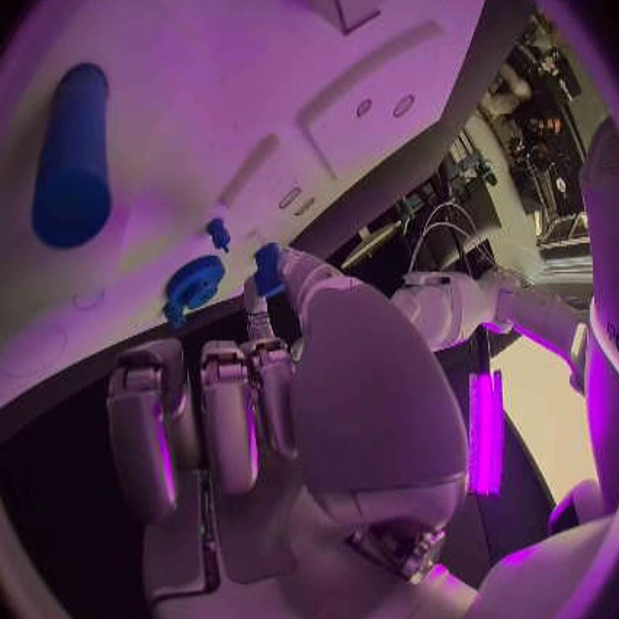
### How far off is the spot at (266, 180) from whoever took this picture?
133 millimetres.

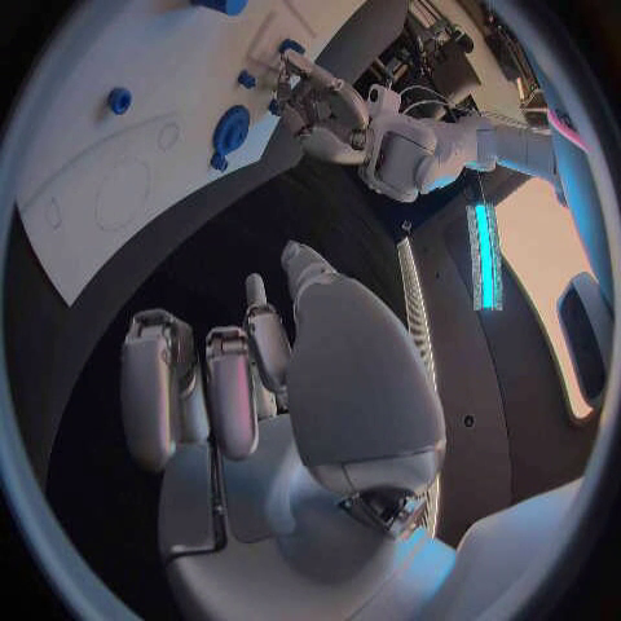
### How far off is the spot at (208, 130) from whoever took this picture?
149 millimetres.

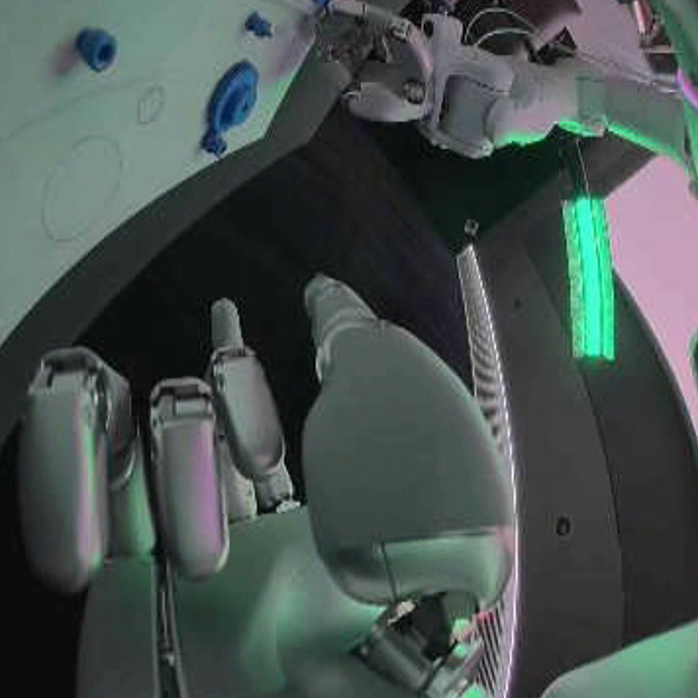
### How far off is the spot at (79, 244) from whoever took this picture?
119 millimetres.

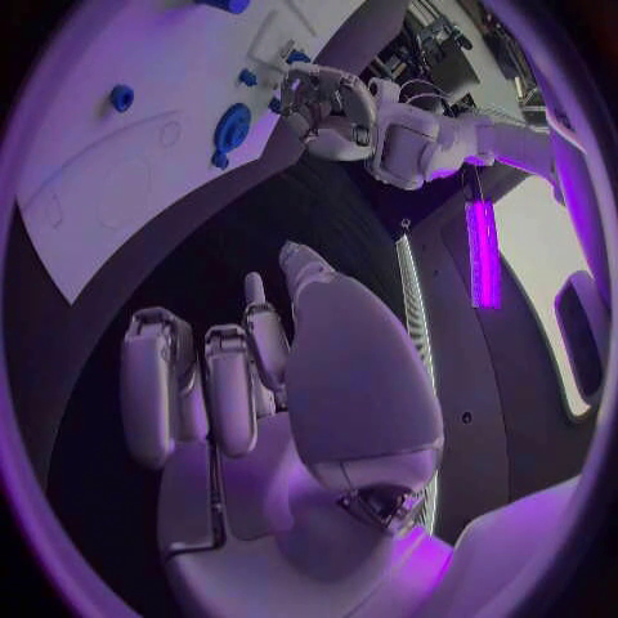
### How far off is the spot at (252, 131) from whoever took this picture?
237 millimetres.

